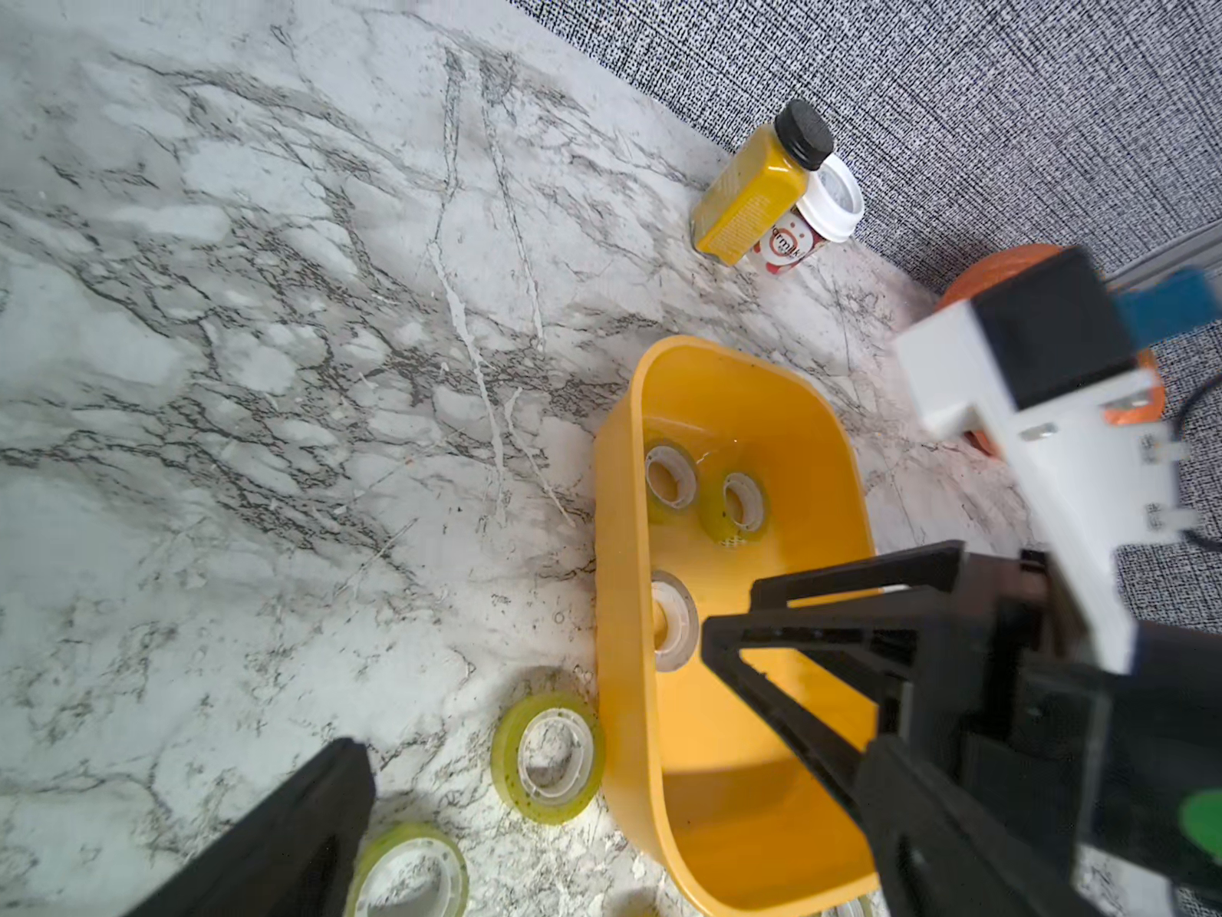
Find the true width of the roll at (x=546, y=800). (Unit: cm) 5
